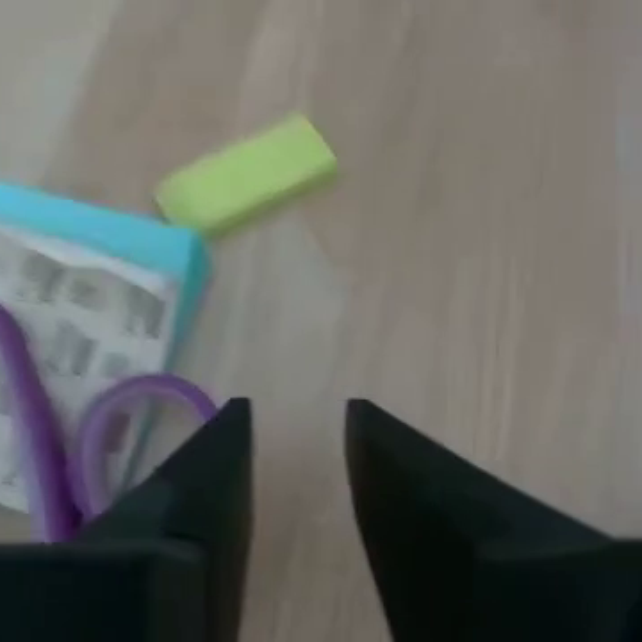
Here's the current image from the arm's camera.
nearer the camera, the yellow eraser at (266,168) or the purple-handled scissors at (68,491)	purple-handled scissors
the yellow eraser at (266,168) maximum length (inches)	2
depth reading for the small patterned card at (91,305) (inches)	6
